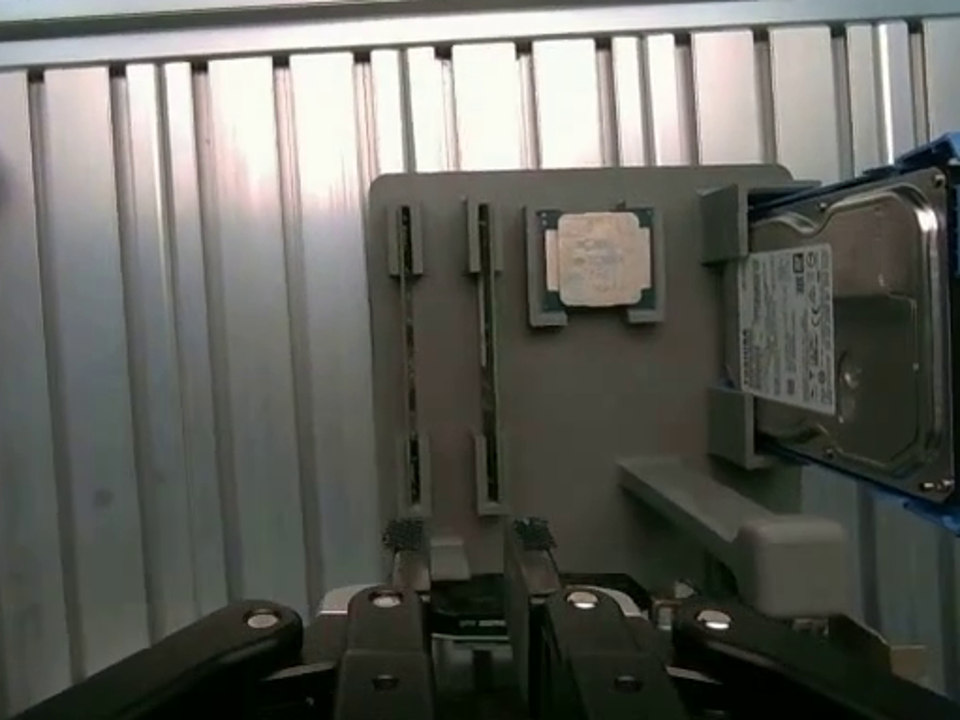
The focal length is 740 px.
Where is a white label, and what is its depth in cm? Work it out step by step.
Location: (788, 341)
Edges: (784, 251), (788, 403)
Size in pixels = √((788 − 784)² + (403 − 251)²) = 152 px
True size ≈ 6.1 cm
Distance = focal length × true size / size in pixels = 740 × 6.1 / 152 = 29.7 cm
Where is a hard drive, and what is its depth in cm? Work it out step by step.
Location: (867, 360)
Edges: (853, 180), (878, 484)
Size in pixels = √((878 − 853)² + (484 − 180)²) = 305 px
True size ≈ 10.4 cm
Distance = focal length × true size / size in pixels = 740 × 10.4 / 305 = 25.2 cm
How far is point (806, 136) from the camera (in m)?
0.367
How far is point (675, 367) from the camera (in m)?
0.357
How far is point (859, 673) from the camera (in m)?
0.088
